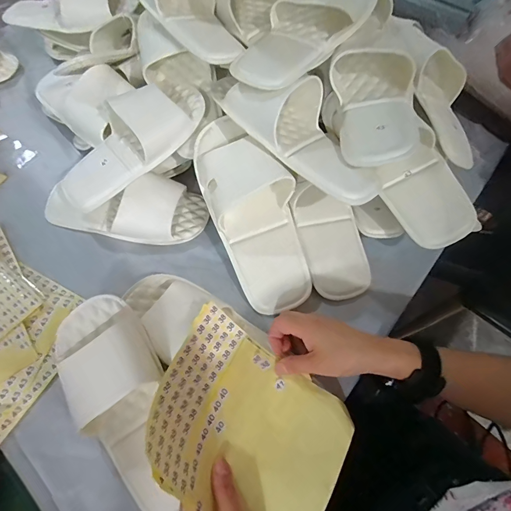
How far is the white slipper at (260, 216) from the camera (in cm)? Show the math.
Opposite edges: (219, 118), (299, 305)
Actual size across the line of sight: about 26.8 cm
Apparent size = sqrt((299 - 219)^2 + (305 - 118)^2) = 203 px
Focal length: about 320 px
Distance = focal length * actual size / apparent size = 320 * 26.8 / 203 = 42.2 cm
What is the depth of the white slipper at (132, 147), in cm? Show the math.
Opposite edges: (64, 194), (198, 90)
Actual size across the line of sight: about 22.6 cm
Apparent size = sqrt((198 - 64)^2 + (194 - 90)^2) = 170 px
Distance = focal length * actual size / apparent size = 320 * 22.6 / 170 = 42.5 cm
